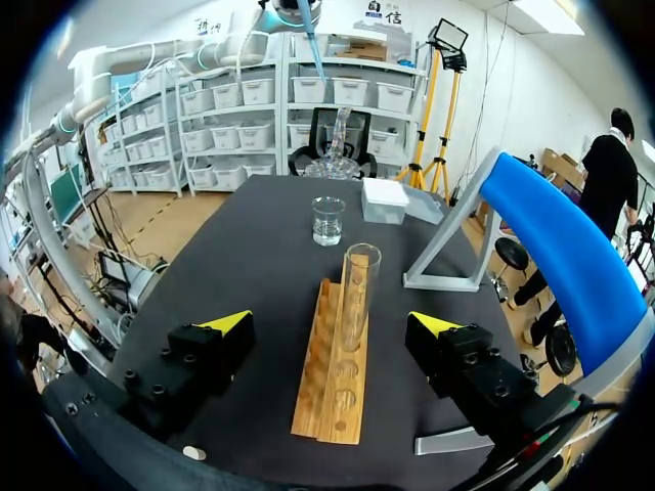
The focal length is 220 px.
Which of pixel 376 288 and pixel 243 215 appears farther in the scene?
pixel 243 215

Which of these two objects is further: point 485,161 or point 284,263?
point 284,263

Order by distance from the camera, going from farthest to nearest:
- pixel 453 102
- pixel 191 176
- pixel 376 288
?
1. pixel 191 176
2. pixel 453 102
3. pixel 376 288

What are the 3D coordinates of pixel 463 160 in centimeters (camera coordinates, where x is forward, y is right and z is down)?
(202.2, 150.6, -90.8)

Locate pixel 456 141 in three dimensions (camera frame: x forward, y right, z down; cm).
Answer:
(191.2, 138.1, -107.6)

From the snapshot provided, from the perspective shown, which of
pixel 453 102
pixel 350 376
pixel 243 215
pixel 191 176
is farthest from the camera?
pixel 191 176

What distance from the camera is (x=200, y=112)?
1516 mm

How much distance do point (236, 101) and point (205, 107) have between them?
36.2 cm

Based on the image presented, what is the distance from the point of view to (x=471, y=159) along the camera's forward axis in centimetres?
199.5

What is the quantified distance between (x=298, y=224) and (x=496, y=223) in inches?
16.18

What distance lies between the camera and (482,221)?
79.82 inches

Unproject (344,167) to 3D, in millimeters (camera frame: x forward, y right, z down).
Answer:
(1513, 94, -525)

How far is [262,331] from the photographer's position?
0.284 meters

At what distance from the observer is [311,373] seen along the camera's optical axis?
0.231 meters

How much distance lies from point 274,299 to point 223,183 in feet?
6.653

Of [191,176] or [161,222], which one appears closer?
[161,222]

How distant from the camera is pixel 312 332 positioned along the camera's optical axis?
0.274 meters

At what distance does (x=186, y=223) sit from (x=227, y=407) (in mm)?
2021

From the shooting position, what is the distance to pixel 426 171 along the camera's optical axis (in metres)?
1.783

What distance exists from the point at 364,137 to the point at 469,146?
144.9 cm

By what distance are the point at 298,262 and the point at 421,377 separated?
292 millimetres

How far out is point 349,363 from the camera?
0.181 metres

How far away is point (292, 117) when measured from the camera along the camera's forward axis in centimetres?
177.1
